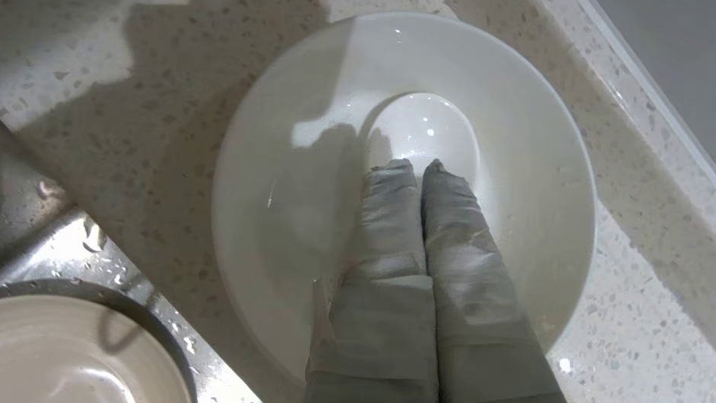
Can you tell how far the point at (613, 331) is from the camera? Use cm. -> 21.2 centimeters
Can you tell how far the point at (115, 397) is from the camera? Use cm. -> 35.3 centimeters
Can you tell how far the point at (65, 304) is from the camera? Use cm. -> 34.6 centimeters
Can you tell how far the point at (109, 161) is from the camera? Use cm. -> 17.3 centimeters
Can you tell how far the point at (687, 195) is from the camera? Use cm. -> 18.2 centimeters
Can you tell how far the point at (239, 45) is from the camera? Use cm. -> 18.6 centimeters
